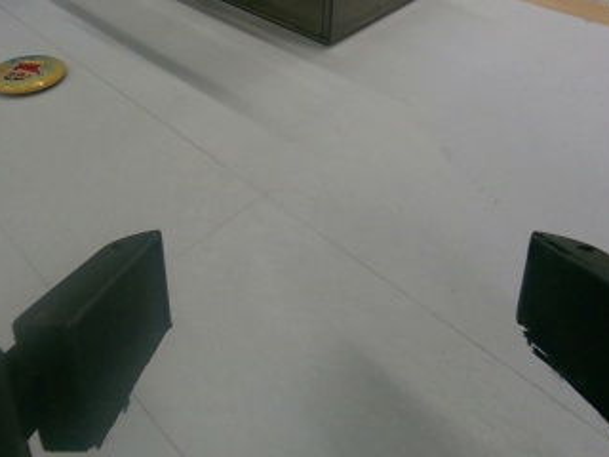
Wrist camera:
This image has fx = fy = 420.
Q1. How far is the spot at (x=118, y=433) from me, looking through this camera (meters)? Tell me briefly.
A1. It's about 0.129 meters away.

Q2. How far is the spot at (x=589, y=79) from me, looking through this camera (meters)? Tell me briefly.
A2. It's about 0.261 meters away.

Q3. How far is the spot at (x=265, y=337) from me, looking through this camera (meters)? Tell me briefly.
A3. It's about 0.150 meters away.

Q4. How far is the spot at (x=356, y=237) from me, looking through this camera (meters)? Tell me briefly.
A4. It's about 0.179 meters away.

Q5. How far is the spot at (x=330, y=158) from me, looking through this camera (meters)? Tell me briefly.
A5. It's about 0.210 meters away.

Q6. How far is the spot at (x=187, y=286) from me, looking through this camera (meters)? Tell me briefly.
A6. It's about 0.163 meters away.

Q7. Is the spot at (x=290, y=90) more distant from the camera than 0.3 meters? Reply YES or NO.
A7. NO

